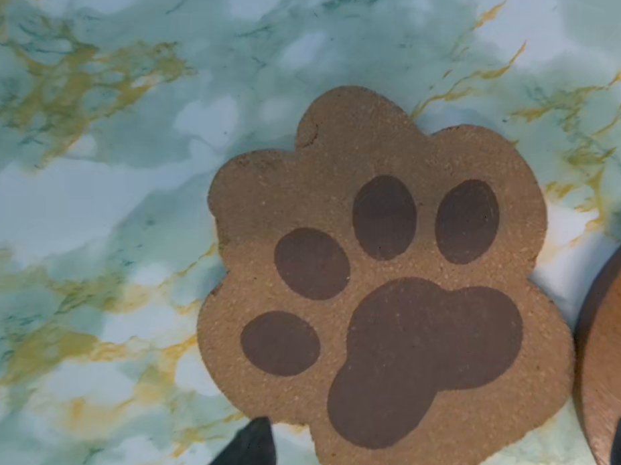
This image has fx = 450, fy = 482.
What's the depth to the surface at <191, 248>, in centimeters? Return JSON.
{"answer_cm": 16.7}
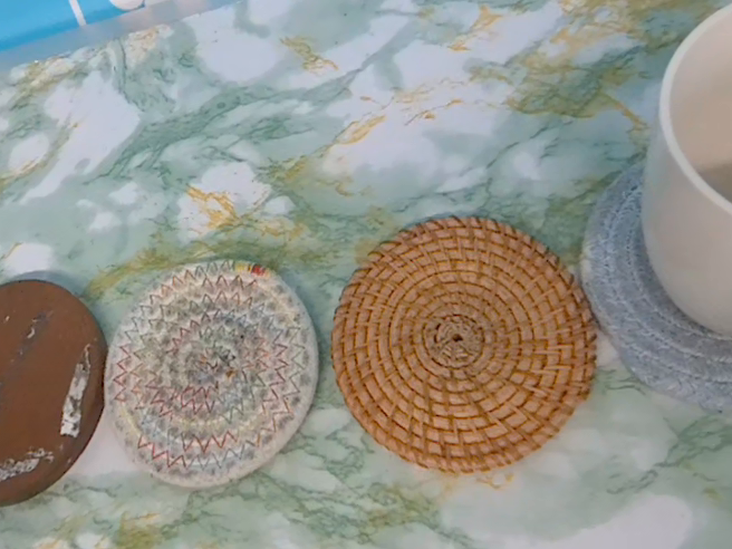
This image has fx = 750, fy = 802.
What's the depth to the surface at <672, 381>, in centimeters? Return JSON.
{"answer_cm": 31.2}
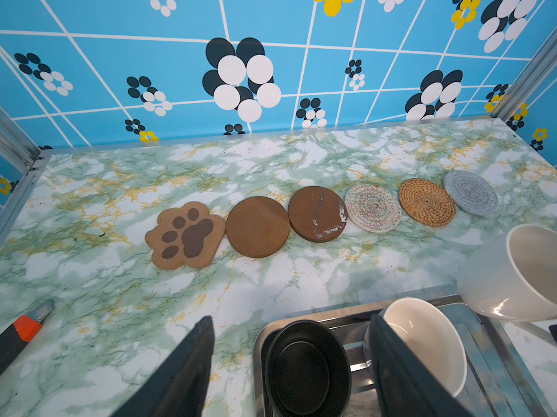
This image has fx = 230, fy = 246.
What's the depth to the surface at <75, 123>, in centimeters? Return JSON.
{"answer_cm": 50.5}
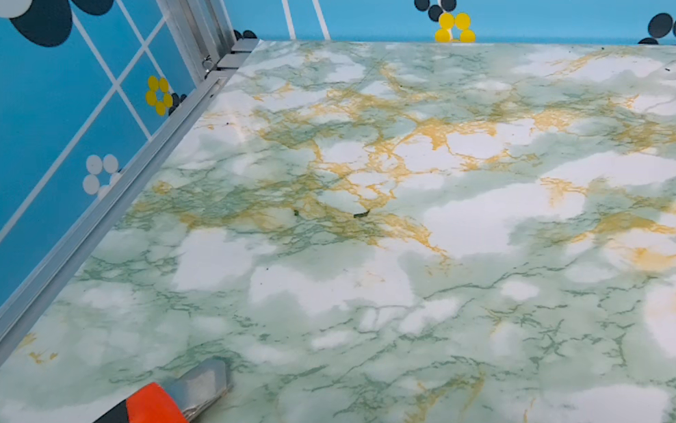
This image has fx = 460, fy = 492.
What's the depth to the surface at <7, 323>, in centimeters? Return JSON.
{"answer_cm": 33.3}
